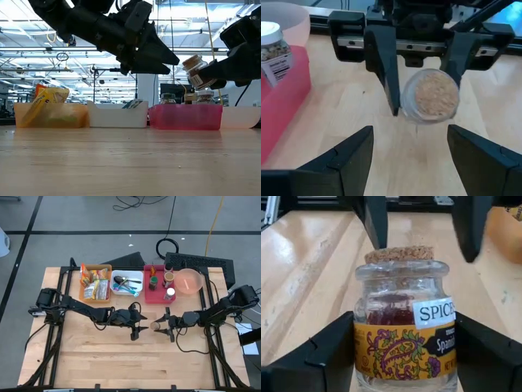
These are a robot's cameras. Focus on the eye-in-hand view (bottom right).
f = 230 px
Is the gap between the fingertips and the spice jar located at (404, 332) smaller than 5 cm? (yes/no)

Yes

